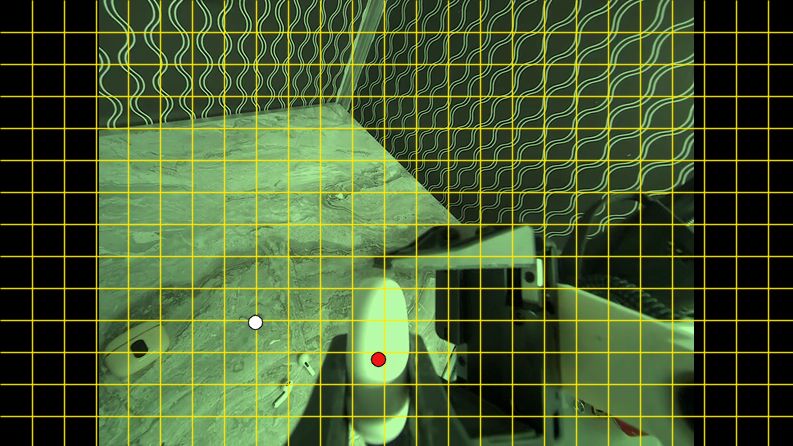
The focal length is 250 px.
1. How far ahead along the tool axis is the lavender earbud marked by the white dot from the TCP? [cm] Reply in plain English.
Around 20.4cm to go.
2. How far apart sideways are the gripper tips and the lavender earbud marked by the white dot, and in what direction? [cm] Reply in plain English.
18.4cm to the left to line up with the lavender earbud marked by the white dot.
